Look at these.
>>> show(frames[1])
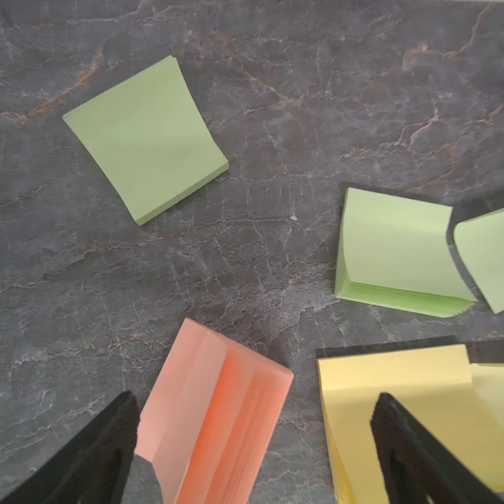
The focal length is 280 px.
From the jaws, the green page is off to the left as seen in the photo.
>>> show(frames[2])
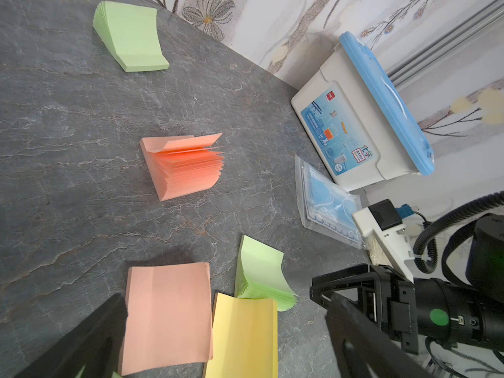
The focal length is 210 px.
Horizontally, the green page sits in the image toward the left.
